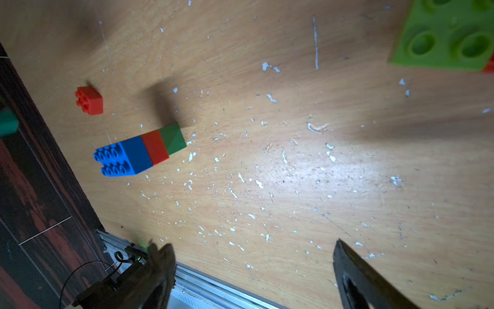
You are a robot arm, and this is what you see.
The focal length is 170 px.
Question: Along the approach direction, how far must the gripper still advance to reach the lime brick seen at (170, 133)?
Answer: 13.4 cm

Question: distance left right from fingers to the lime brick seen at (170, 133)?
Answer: left 9.8 cm

